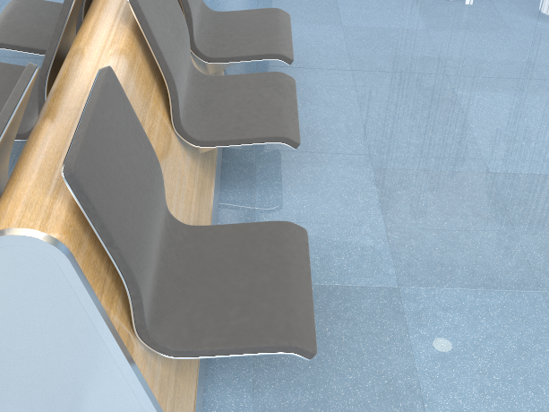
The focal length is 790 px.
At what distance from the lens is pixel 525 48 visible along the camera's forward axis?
14.4 ft

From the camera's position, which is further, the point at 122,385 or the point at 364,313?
the point at 364,313

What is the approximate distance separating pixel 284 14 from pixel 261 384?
1.87 m

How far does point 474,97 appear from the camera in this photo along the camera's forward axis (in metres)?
3.89

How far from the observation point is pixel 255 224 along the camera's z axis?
7.58 feet

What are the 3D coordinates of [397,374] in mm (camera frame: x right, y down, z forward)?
(367, 504, 2417)

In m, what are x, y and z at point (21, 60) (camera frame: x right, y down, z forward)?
(-1.28, -0.73, 3.95)

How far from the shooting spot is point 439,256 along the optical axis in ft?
9.45

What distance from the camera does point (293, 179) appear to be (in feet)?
10.6

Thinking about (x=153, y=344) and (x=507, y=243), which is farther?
(x=507, y=243)

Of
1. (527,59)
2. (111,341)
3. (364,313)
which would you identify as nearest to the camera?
(111,341)

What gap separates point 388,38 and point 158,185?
8.53 ft

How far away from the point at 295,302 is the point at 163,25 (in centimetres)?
111

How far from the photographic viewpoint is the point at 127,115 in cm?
203

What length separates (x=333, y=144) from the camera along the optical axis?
346 centimetres

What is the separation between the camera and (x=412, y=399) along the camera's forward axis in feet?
7.68

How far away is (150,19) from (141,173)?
27.2 inches

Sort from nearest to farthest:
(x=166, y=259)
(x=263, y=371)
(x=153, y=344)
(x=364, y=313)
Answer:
(x=153, y=344)
(x=166, y=259)
(x=263, y=371)
(x=364, y=313)

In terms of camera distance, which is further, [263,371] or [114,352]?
[263,371]

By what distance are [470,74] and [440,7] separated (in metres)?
0.90

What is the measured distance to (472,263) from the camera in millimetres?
2856

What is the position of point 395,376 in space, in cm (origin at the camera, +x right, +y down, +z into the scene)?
(36, 51, 241)

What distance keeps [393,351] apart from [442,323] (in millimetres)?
220
